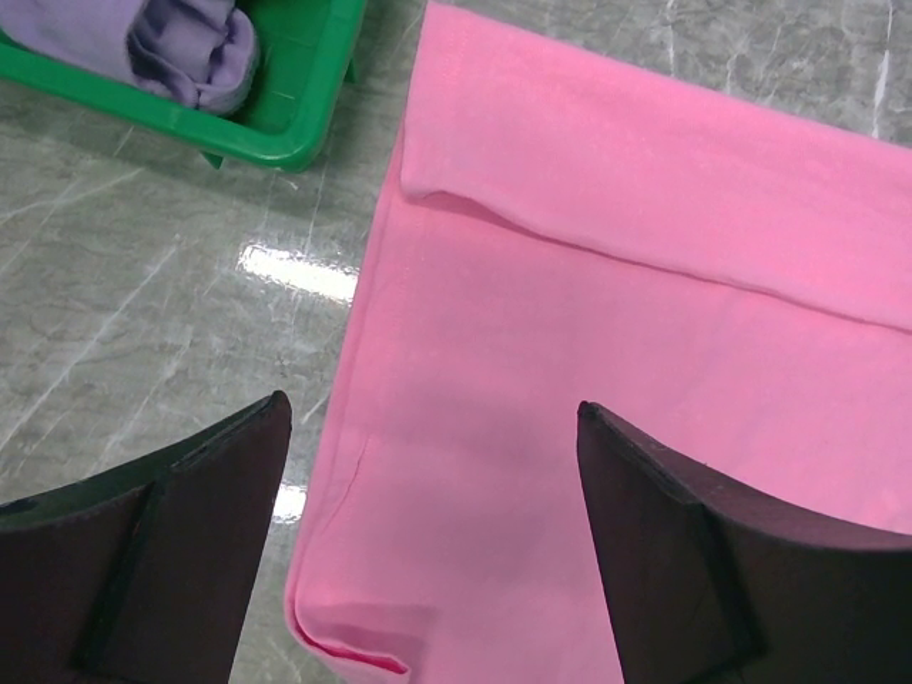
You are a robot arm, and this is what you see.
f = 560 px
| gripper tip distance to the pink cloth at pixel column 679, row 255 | 0.20m |
